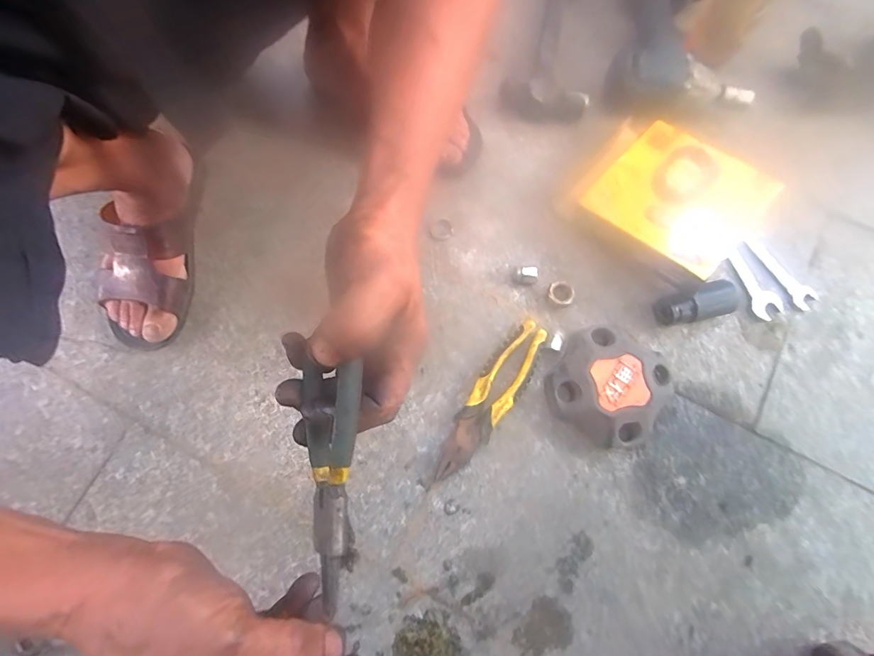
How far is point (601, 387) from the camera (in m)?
0.410
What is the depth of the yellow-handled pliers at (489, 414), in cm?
43.5
